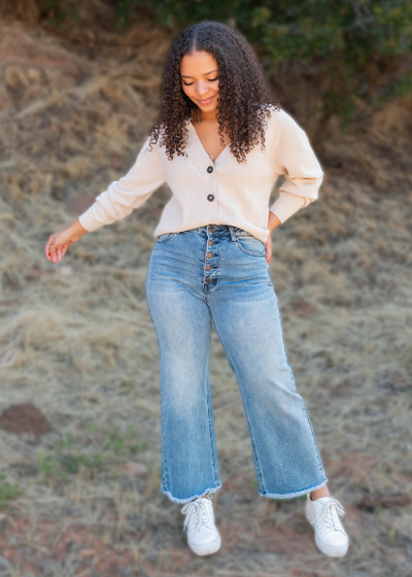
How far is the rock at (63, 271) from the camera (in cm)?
535.9
